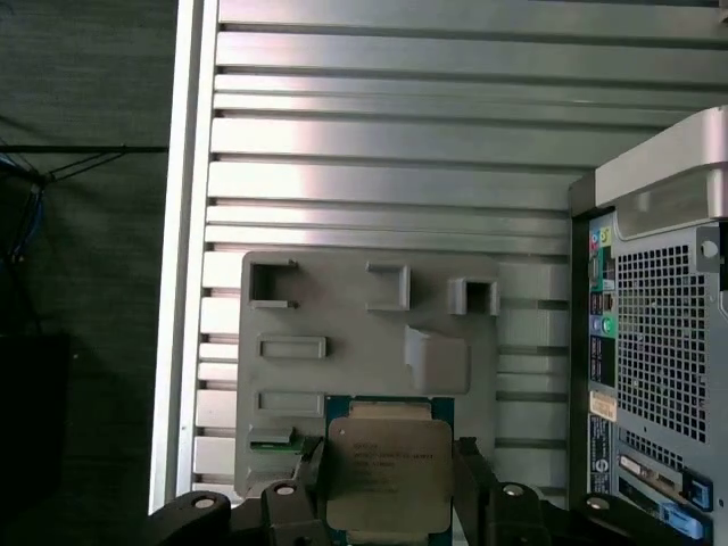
Which is farther out, the point at [58, 292] or the point at [175, 340]? Answer in a sentence.
Answer:
From the camera's viewpoint, the farther of the point at [58, 292] and the point at [175, 340] is the point at [58, 292].
distance from camera to the point at [708, 143]? Round it. Tell me briefly.
Answer:
The scene depth at the point at [708, 143] is 23cm.
closer one? the point at [240, 199] / the point at [65, 55]
Answer in a sentence.
Answer:
Weighing the point at [240, 199] against the point at [65, 55] for camera distance, the nearer is the point at [240, 199].
For my depth test, please say which of the point at [179, 364] and the point at [635, 513] is the farther object. Answer in a sentence.
Answer:
Of the point at [179, 364] and the point at [635, 513], the one sitting further away is the point at [179, 364].
The point at [635, 513] from the point at [240, 199], distance? Round it. Answer in a sentence.
Answer:
The distance of the point at [635, 513] from the point at [240, 199] is about 36cm.
Quick check: how far is the point at [65, 55] from the point at [708, 143]? Round it. Answer in a sentence.
Answer:
distance from the point at [65, 55] to the point at [708, 143] is roughly 159cm
